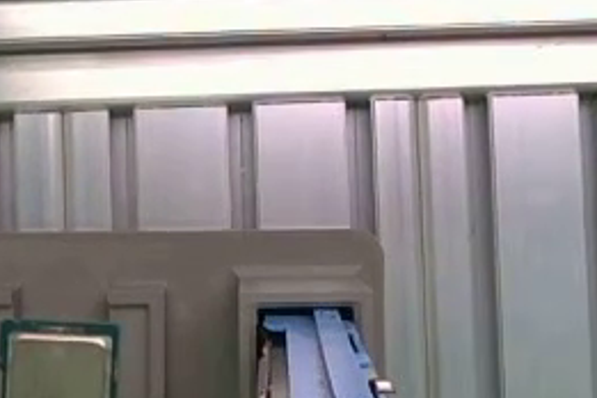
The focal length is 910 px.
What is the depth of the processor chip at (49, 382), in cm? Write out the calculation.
Actual span ≈ 3.5 cm
Opposite edges: (1, 381), (113, 384)
Span in pixels = √((113 − 1)² + (384 − 381)²) = 112 px
Depth = focal length × actual span ÷ span in pixels = 910 × 3.5 ÷ 112 = 28.4 cm
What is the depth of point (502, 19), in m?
0.31
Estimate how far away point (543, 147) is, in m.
0.31
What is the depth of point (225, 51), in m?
0.30
